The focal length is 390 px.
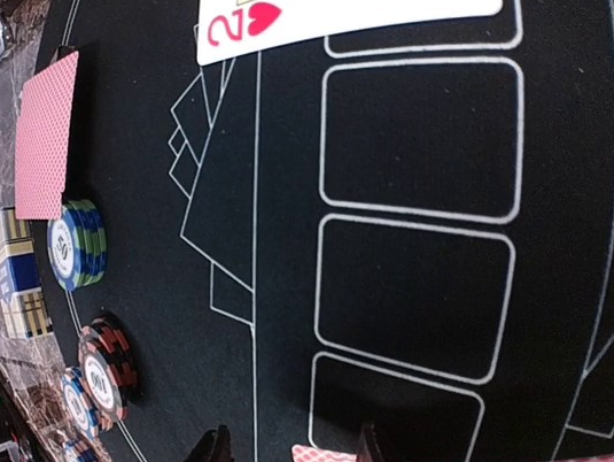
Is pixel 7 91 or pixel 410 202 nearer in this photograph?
pixel 410 202

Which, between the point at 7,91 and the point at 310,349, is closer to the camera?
the point at 310,349

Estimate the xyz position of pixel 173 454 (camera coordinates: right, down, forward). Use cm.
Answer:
(-5.9, 9.9, 14.8)

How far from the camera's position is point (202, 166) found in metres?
0.116

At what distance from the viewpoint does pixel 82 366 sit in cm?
16.0

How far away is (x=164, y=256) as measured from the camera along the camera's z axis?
131 mm

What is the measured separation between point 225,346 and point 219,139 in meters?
0.064

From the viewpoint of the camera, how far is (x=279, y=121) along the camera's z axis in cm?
9.9

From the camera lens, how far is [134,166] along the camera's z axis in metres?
0.136

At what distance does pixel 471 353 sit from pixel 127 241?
12.8 cm

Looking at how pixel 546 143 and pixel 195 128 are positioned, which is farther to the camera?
pixel 195 128

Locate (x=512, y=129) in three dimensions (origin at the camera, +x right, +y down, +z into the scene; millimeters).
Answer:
(40, -20, 69)

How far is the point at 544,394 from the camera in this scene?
0.068m

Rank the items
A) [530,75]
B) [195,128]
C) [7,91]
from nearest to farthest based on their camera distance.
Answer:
[530,75]
[195,128]
[7,91]

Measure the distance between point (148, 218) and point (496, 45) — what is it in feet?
0.397

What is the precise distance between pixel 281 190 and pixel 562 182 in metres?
0.066

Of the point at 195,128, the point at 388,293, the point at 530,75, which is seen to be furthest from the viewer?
the point at 195,128

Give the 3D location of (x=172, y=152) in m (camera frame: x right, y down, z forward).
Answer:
(-0.044, -0.026, 0.123)

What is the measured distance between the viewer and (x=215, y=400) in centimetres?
12.6

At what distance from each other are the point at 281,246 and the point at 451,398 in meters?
0.057

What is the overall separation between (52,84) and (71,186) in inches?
2.08

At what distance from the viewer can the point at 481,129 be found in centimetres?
7.2

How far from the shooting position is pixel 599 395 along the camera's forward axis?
6.2 centimetres
